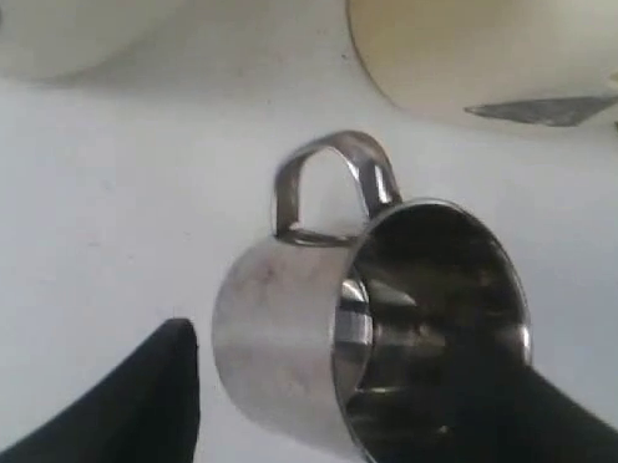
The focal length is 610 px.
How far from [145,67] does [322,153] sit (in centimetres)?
8.6

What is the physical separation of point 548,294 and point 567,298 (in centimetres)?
1.7

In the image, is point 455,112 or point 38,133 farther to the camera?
point 455,112

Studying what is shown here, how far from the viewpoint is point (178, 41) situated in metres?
0.242

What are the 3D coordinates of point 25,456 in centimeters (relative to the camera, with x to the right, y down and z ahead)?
(-3.3, 2.6, 7.4)

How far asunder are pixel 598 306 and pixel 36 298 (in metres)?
0.318

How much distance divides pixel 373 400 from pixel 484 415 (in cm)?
14.2

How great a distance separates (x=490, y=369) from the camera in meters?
0.095

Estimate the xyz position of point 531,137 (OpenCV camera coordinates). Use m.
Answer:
(0.130, -0.055, 0.358)

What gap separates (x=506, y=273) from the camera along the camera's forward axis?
0.674 feet

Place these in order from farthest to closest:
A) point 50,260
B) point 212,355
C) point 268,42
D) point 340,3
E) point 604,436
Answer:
point 340,3 → point 268,42 → point 212,355 → point 50,260 → point 604,436

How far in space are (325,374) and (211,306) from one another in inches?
3.04

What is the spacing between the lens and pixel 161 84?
23.6 cm

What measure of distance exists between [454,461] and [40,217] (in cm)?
15.3

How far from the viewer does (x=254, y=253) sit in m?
0.238

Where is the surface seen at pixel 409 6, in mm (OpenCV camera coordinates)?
(41, -91, 244)

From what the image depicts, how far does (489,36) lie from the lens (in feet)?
0.697

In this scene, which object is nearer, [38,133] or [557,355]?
[38,133]

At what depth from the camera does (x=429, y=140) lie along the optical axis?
1.032 ft

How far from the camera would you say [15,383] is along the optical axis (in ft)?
0.647

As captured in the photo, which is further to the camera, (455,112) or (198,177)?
(455,112)

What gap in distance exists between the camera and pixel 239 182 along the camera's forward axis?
9.89 inches

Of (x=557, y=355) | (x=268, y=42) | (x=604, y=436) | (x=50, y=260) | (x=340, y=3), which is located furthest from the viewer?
(x=557, y=355)
